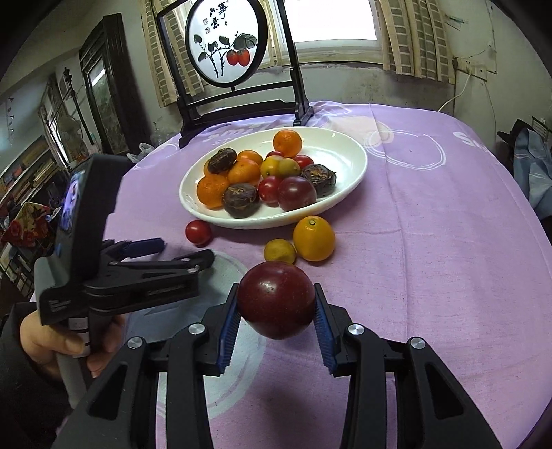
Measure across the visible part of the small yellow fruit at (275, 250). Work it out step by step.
True size ≈ 2.7 cm
Endpoints: (264, 249), (295, 252)
Size in pixels = √((295 - 264)² + (252 - 249)²) = 31 px
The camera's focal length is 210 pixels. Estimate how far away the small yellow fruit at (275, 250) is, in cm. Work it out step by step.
Distance from the camera = focal length × true size / size in pixels = 210 × 2.7 / 31 = 18.3 cm
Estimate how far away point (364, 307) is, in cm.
14.8
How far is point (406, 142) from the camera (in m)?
0.30
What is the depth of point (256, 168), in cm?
26.0
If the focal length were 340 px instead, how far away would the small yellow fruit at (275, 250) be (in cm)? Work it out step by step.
Distance from the camera = focal length × true size / size in pixels = 340 × 2.7 / 31 = 29.6 cm
